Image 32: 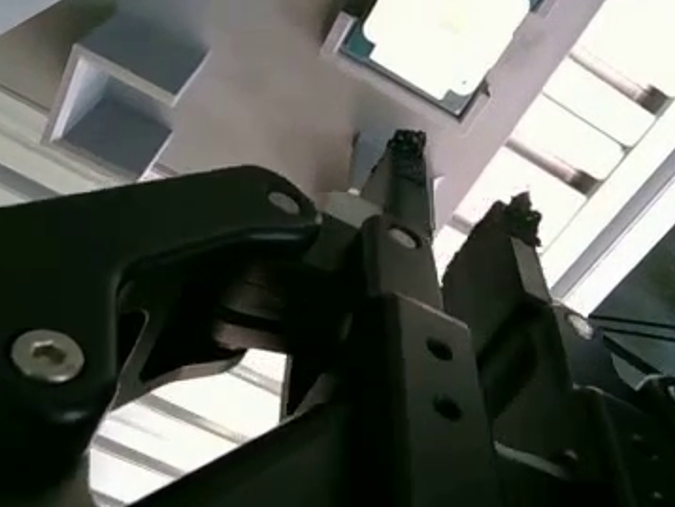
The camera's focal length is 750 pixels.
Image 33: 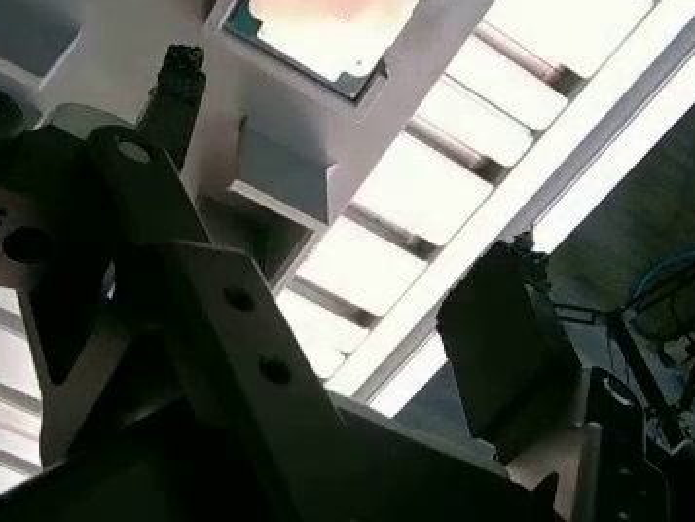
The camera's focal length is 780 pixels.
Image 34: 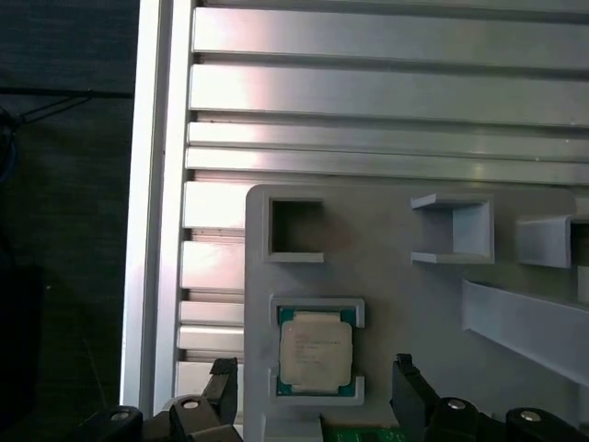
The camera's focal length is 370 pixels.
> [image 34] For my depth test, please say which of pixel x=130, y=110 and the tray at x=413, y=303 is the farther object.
Pixel x=130, y=110.
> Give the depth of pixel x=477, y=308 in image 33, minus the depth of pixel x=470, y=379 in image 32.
5.7cm.
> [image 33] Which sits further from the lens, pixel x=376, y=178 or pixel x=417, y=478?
Pixel x=376, y=178.
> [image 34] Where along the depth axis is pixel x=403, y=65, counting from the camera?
24.9cm.
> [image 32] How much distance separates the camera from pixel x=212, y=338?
11.1cm.
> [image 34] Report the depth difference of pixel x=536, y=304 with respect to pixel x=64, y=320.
-91.1cm.
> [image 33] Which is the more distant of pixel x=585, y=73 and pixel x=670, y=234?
Pixel x=670, y=234.
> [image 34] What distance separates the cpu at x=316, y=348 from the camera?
21.9cm.
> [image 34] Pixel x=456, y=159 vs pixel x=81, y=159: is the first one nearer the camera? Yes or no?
Yes.
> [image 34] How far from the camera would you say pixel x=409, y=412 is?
11.8cm.
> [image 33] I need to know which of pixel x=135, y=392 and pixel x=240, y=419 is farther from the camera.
Pixel x=135, y=392.
